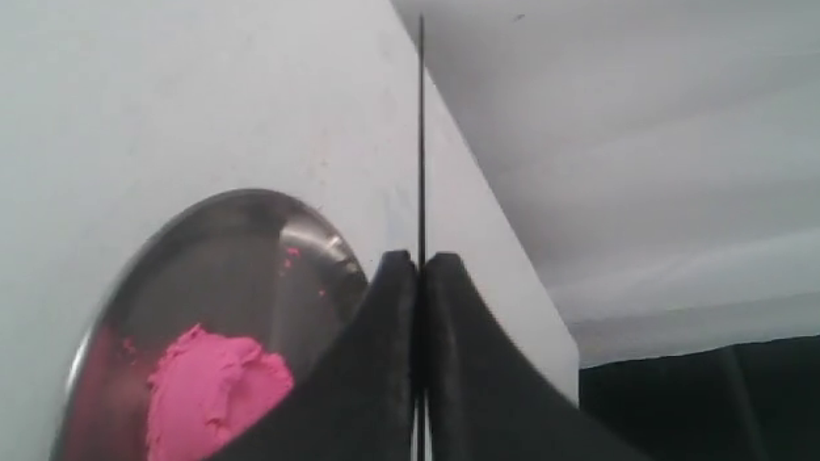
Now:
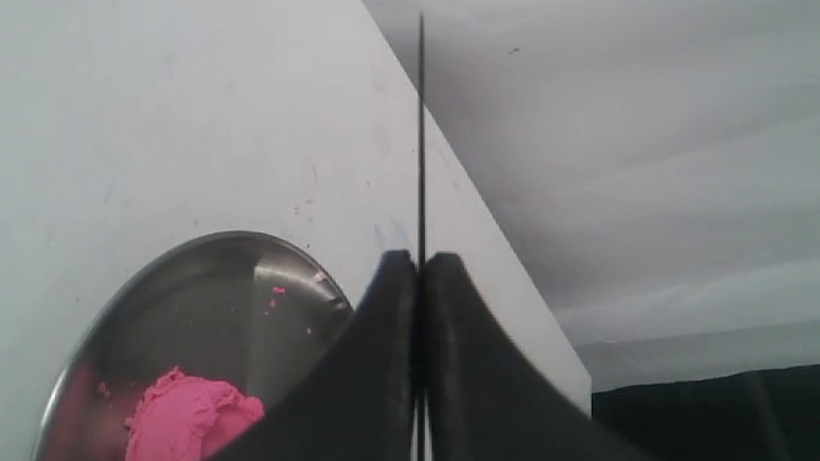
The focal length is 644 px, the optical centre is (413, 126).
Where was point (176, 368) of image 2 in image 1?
[198, 325]
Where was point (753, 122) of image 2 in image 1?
[756, 97]
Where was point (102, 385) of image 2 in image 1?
[127, 341]
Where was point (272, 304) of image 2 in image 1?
[287, 264]
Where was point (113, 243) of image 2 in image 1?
[133, 196]
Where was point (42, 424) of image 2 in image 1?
[67, 379]
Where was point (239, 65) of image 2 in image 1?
[253, 20]
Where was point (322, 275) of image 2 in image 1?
[334, 237]
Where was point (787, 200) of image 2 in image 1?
[784, 175]
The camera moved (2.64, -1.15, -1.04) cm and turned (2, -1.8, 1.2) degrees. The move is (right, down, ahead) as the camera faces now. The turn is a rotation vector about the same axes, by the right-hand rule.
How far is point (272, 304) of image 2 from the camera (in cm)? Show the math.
In image 1: (287, 264)
Lens distortion: small
Without the rotation = (287, 264) rotated by (-2, 1.8, -1.2) degrees = (310, 289)
Parallax in x = 310 - 272 = 38 px
Pixels from centre = 310 - 413 = -103 px
Depth = (focal length * move right - pixels from centre * move ahead) / parallax = (644 * 2.64 - (-103) * (-1.04)) / 38 = (1700.16 - 107.12) / 38 = 1593.04 / 38 = 41.9 cm
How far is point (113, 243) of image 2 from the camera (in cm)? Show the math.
In image 1: (133, 196)
Lens distortion: small
Without the rotation = (133, 196) rotated by (-2, 1.8, -1.2) degrees = (157, 223)
Parallax in x = 157 - 113 = 44 px
Pixels from centre = 157 - 413 = -256 px
Depth = (focal length * move right - pixels from centre * move ahead) / parallax = (644 * 2.64 - (-256) * (-1.04)) / 44 = (1700.16 - 266.24) / 44 = 1433.92 / 44 = 32.6 cm
